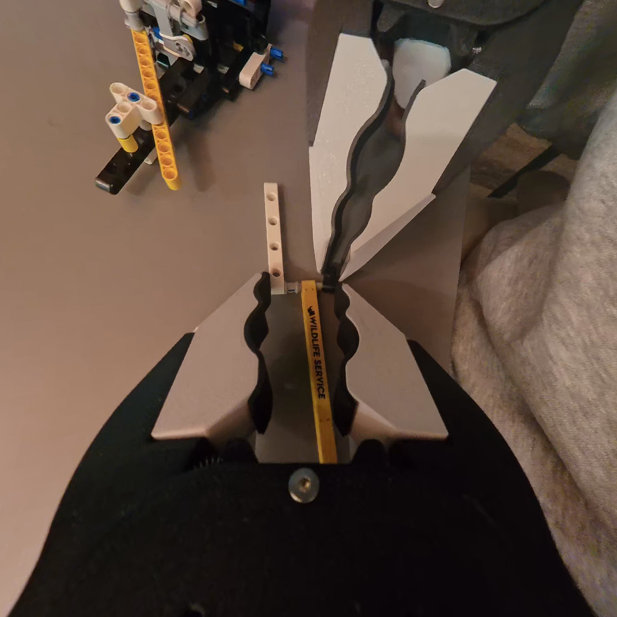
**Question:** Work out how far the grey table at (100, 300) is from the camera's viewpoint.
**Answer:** 137 mm

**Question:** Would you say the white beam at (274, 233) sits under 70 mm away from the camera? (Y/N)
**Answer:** N

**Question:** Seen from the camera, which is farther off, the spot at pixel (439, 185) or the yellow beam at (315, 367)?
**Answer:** the yellow beam at (315, 367)

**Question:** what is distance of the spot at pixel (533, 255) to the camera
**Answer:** 140 mm

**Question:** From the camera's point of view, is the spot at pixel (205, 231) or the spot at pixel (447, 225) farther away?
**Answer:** the spot at pixel (447, 225)

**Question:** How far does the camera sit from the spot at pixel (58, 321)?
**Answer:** 132 mm

